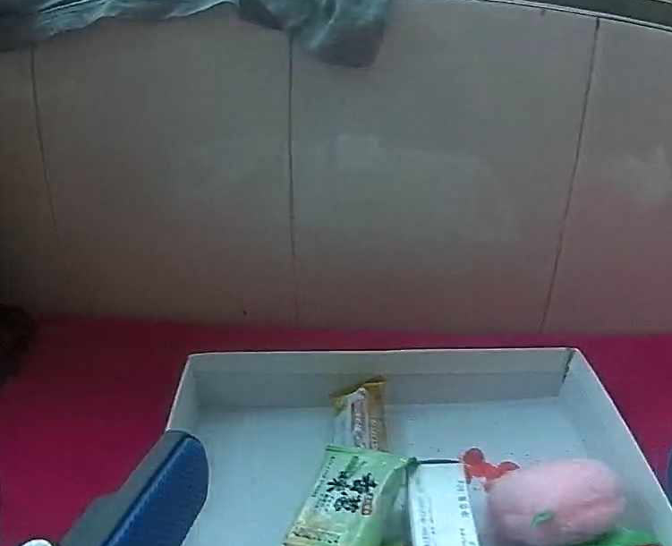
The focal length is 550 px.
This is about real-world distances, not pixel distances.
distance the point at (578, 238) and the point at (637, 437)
6.0 in or so.
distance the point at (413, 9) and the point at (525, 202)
6.1 in or so.
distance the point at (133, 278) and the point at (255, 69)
7.5 in or so.
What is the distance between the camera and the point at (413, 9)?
The depth is 12.2 in.
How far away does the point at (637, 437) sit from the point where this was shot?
Close to 12.5 in.
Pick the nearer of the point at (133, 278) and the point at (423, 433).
The point at (423, 433) is nearer.
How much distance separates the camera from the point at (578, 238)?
The point at (578, 238) sits about 14.9 in away.
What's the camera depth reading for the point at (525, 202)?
14.5 in or so.
